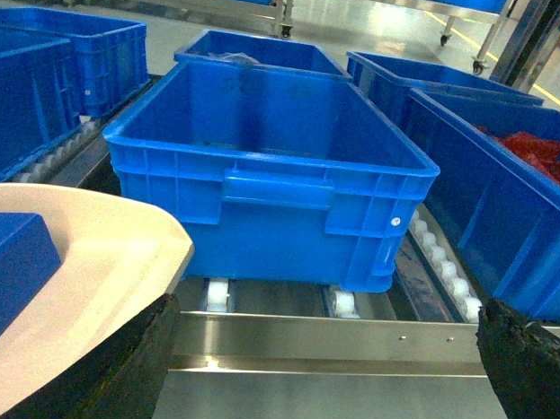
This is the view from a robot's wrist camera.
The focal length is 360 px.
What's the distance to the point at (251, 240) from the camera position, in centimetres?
38.0 centimetres
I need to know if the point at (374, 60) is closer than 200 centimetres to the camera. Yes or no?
yes
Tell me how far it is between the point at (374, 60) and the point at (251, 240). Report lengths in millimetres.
835 millimetres
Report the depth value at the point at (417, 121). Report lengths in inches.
29.0 inches
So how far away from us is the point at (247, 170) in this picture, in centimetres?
33.5 centimetres
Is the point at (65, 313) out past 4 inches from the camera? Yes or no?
yes
